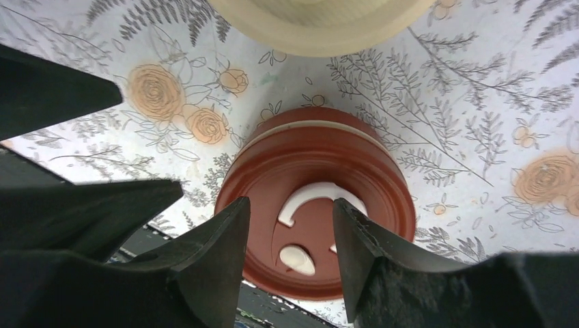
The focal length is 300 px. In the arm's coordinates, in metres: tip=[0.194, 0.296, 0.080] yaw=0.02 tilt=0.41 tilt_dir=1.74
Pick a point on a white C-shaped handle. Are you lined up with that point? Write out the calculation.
White C-shaped handle: pixel (316, 190)
Where the gripper would land: (291, 195)
Offset right in the picture ≈ 0.013 m
Offset up in the picture ≈ 0.004 m
Picture right, in the arm's axes = (cos(yaw), sin(yaw)) = (cos(0.02), sin(0.02)) = (1.000, 0.020)
Picture up, in the arm's axes = (-sin(yaw), cos(yaw)) = (-0.020, 1.000)
Move = offset right × picture right + offset up × picture up = 0.013 × (1.000, 0.020) + 0.004 × (-0.020, 1.000) = (0.013, 0.004) m
Goal = tip + move = (0.194, 0.296) + (0.013, 0.004) = (0.207, 0.300) m
Length of the move = √(0.013² + 0.004²) = 0.014 m
Lined up (within 0.02 m)? 0.014 < 0.02, so yes
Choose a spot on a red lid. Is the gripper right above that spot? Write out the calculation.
Red lid: pixel (312, 146)
Where the gripper would land: (291, 195)
Offset right in the picture ≈ 0.011 m
Offset up in the picture ≈ 0.027 m
Picture right, in the arm's axes = (cos(yaw), sin(yaw)) = (cos(0.02), sin(0.02)) = (1.000, 0.020)
Picture up, in the arm's axes = (-sin(yaw), cos(yaw)) = (-0.020, 1.000)
Move = offset right × picture right + offset up × picture up = 0.011 × (1.000, 0.020) + 0.027 × (-0.020, 1.000) = (0.010, 0.027) m
Goal = tip + move = (0.194, 0.296) + (0.010, 0.027) = (0.204, 0.323) m
Length of the move = √(0.010² + 0.027²) = 0.029 m
Lined up (within 0.02 m)? 0.029 ≥ 0.02, so no
